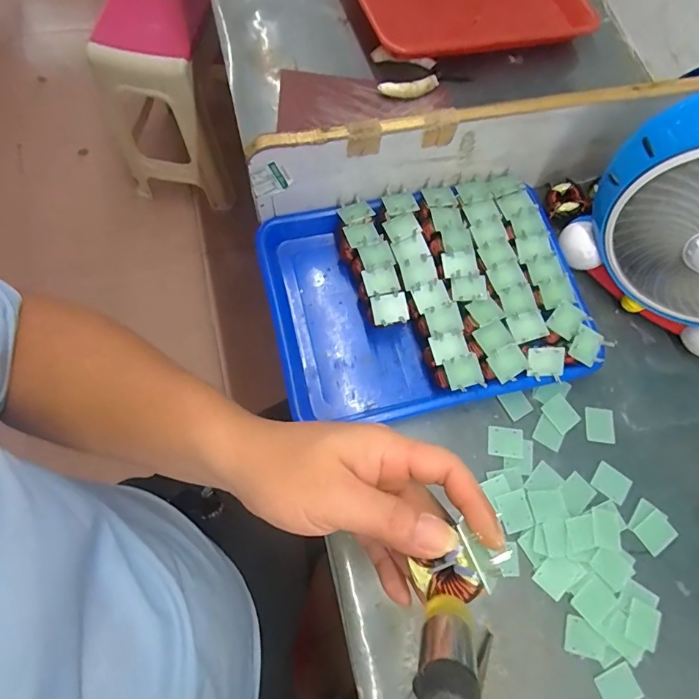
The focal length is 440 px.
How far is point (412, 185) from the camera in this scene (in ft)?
1.65

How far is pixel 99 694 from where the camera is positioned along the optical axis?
0.26 meters

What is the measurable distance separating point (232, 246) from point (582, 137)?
44.67 inches

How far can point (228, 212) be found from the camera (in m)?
1.37

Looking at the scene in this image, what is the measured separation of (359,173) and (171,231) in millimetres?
1148

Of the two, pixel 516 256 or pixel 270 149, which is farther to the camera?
pixel 516 256

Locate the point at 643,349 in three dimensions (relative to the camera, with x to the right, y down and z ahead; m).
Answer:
(0.336, 0.000, 0.508)

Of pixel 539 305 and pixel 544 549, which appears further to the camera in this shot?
pixel 539 305

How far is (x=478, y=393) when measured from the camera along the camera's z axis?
1.437ft

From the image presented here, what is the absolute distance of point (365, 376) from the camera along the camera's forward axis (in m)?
0.47

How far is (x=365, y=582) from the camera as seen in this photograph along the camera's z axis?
407 mm

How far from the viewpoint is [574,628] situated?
40.2 centimetres

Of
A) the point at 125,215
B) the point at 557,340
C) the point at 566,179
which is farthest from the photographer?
the point at 125,215

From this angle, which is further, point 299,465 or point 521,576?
point 521,576

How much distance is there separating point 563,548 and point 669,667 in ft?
0.44

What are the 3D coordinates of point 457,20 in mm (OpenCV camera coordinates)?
(166, -505, 681)

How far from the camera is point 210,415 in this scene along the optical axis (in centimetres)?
27.1

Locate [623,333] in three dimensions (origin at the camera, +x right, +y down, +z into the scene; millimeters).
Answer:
(315, -19, 511)

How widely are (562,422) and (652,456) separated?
9.9cm

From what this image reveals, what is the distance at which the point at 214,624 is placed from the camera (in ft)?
1.12

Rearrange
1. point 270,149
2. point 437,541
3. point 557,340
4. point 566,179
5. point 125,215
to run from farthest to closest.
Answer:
1. point 125,215
2. point 566,179
3. point 557,340
4. point 270,149
5. point 437,541

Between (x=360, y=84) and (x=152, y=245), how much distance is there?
1104 mm

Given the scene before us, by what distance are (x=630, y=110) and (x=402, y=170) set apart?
0.25 metres
